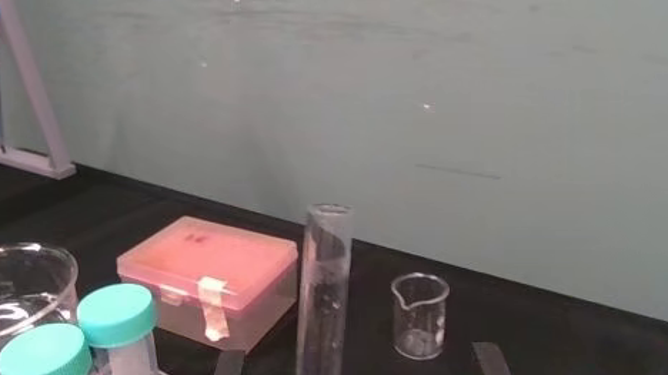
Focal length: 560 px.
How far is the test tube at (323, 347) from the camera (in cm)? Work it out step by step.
Real size ≈ 1.8 cm
Endpoints: (296, 345), (342, 349)
Size in pixels = sqrt((342 - 296)^2 + (349 - 345)^2) = 46 px
Distance = focal length * real size / size in pixels = 560 * 1.8 / 46 = 21.9 cm
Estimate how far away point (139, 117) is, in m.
1.108
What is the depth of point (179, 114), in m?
1.046
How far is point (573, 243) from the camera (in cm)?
73.4
